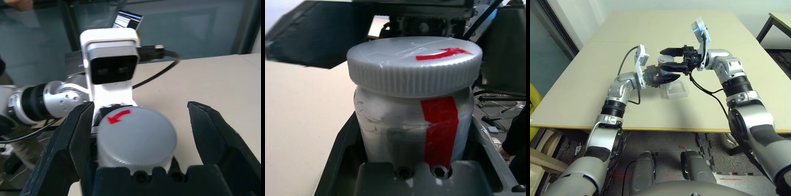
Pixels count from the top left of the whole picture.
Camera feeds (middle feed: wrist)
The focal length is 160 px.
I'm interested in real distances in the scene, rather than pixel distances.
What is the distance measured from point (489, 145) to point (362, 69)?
2.69 inches

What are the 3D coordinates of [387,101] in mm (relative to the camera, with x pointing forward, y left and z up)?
(69, 3, -1)

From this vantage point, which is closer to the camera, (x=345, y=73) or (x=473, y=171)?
(x=473, y=171)

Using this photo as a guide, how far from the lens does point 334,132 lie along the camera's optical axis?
277 mm

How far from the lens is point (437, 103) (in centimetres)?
6.8

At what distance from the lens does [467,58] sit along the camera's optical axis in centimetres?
6.4

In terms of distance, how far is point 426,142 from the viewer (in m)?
0.07

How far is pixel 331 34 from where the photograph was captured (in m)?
0.08

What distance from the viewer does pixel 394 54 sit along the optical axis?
2.80 inches

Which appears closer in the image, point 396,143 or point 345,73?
point 396,143

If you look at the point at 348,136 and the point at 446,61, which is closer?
the point at 446,61

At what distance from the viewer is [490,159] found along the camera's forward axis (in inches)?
2.72

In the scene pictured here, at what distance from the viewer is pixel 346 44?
9.6 cm

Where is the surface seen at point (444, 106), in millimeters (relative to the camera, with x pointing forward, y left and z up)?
(68, -21, -3)

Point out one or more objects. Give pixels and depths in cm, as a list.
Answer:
- bottle (413, 110): 6.8 cm

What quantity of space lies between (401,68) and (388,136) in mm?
31

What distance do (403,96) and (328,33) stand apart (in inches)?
2.07
